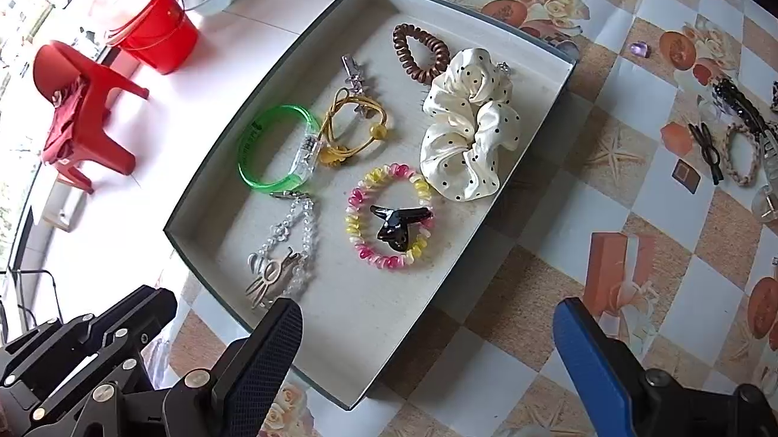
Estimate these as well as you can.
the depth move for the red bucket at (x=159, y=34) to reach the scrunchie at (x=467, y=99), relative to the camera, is closer
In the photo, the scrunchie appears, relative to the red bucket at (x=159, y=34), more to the right.
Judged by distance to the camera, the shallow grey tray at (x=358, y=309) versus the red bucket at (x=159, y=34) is closer.
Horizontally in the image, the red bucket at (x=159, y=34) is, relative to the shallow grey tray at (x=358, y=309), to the left.
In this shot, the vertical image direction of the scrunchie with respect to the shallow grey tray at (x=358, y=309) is up.
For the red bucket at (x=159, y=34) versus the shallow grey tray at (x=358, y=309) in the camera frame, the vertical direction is up.
